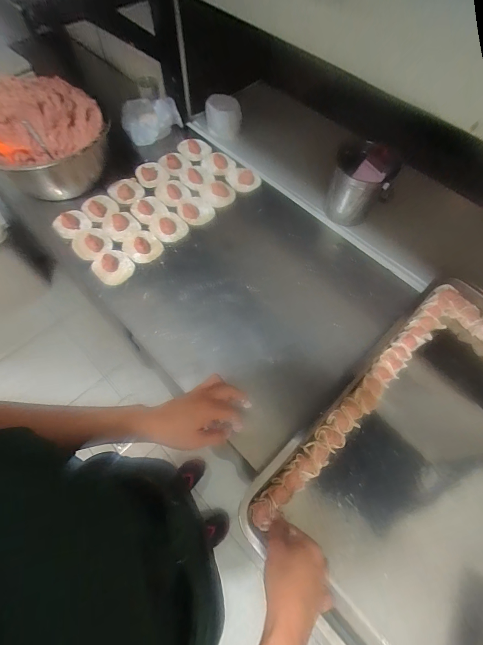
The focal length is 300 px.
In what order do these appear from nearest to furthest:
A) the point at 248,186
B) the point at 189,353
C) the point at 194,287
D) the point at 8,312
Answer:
the point at 189,353 < the point at 194,287 < the point at 248,186 < the point at 8,312

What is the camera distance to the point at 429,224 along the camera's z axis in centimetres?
80.0

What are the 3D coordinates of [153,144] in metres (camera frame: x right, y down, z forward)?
(-0.231, -0.468, 0.781)

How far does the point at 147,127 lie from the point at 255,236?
1.307ft

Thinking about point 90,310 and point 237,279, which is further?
point 90,310

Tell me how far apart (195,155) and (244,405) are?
2.147 ft

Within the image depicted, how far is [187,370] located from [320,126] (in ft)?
2.50

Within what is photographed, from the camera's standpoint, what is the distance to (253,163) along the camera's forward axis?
0.90 m

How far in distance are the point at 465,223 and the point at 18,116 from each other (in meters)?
1.05

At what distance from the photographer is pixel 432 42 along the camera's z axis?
0.61 m

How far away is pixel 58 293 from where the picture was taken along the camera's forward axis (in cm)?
148.9

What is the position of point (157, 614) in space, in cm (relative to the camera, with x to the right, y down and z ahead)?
(-9.0, 31.2, 31.8)

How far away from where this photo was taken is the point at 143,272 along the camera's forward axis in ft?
2.04

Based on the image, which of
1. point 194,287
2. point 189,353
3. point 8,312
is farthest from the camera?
point 8,312

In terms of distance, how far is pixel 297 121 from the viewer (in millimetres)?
829

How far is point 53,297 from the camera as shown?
1493 millimetres

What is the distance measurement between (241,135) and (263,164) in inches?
4.24

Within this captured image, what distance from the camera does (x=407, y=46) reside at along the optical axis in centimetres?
60.4

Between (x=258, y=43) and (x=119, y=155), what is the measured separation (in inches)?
18.22

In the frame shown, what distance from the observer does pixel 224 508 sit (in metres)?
1.12

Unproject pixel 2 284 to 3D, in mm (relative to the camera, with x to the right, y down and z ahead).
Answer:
(-1149, -180, 1425)

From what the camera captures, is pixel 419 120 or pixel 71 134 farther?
pixel 419 120

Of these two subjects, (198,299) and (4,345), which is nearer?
(198,299)
